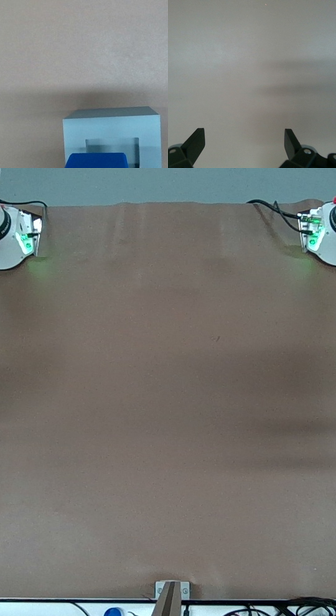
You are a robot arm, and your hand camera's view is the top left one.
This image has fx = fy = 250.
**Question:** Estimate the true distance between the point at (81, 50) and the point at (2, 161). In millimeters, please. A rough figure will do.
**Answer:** 171 millimeters

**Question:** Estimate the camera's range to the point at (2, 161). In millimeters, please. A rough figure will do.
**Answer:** 326 millimeters

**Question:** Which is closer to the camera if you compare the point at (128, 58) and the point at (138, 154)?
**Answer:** The point at (138, 154)

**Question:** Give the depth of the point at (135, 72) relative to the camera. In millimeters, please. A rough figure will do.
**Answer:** 305 millimeters

